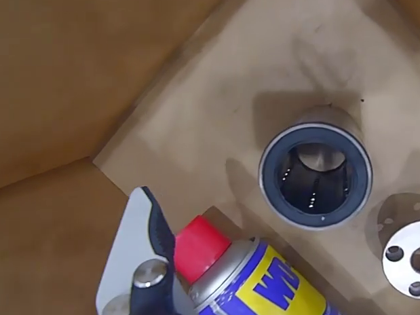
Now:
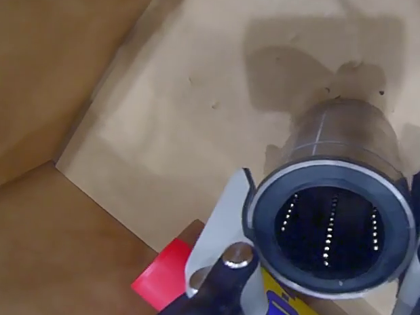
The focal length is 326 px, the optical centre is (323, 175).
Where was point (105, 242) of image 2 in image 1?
hidden
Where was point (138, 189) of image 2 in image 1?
[164, 180]
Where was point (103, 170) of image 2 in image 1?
[135, 165]
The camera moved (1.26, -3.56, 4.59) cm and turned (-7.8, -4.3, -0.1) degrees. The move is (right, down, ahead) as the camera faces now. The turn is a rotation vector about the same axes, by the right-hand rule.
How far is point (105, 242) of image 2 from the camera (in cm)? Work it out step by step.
In image 1: hidden, so can't triangulate
Depth: about 18.6 cm
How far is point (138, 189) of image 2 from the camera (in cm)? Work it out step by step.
In image 1: (164, 180)
Lens distortion: small
Corrected for the turn = (164, 180) rotated by (7.8, 4.3, 0.1) degrees = (192, 136)
Disparity in x = 192 - 138 = 54 px
Pixels from centre = 192 - 323 = -131 px
Depth = (focal length * move right - pixels from centre * move ahead) / disparity = (326 * 1.26 - (-131) * 4.59) / 54 = (410.76 - (-601.29)) / 54 = 1012.05 / 54 = 18.7 cm
